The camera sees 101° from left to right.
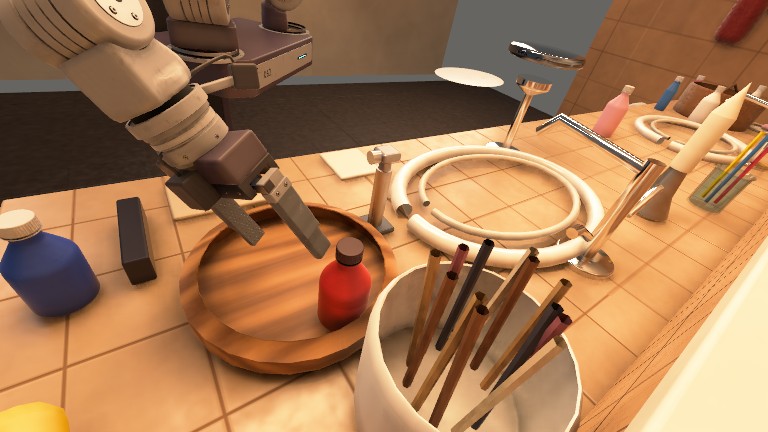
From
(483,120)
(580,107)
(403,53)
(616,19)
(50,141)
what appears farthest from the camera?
(403,53)

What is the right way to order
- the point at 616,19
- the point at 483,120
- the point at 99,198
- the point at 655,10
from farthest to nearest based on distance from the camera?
1. the point at 483,120
2. the point at 616,19
3. the point at 655,10
4. the point at 99,198

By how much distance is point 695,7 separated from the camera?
2.35 meters

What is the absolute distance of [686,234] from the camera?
782 mm

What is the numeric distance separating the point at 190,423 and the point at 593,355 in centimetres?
52.2

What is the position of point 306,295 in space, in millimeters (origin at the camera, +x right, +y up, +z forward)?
(-111, -114, 459)

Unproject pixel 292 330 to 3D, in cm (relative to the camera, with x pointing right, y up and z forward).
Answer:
(-11.8, -14.8, 41.4)

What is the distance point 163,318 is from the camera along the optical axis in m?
0.41

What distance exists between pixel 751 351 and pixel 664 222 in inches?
31.22

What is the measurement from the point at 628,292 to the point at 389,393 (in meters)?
0.56

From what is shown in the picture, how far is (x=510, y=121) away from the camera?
3.94 metres

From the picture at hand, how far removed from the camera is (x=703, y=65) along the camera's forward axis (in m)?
2.39

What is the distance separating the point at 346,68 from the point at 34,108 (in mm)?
3061

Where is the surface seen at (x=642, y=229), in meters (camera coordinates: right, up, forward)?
(0.619, -0.032, 0.767)

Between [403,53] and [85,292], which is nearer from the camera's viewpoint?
[85,292]

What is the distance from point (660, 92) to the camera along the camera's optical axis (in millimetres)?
2627

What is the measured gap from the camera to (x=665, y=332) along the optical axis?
462 mm

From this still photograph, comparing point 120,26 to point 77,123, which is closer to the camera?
point 120,26

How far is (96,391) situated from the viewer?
0.34m

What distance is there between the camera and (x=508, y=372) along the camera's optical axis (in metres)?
0.28

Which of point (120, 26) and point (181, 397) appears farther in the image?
point (181, 397)

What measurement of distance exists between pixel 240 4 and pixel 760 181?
4040 millimetres

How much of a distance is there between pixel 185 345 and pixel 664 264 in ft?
2.87
